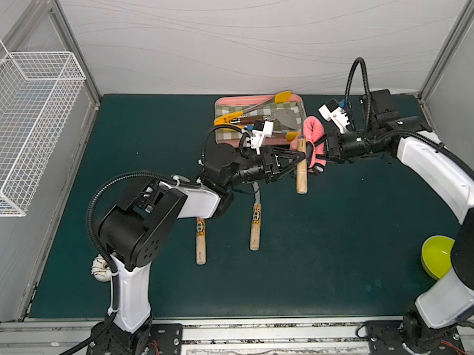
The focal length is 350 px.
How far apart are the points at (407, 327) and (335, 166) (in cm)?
34.5
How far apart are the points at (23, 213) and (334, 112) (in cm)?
64.8
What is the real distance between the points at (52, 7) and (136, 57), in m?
0.277
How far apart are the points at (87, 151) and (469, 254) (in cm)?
102.2
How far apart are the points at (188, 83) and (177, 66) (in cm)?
8.0
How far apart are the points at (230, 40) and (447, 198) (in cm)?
78.4
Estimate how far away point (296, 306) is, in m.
0.800
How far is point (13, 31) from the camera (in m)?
0.820
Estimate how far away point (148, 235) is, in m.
0.504
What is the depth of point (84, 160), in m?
1.075
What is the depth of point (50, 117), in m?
0.680
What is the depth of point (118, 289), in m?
0.573
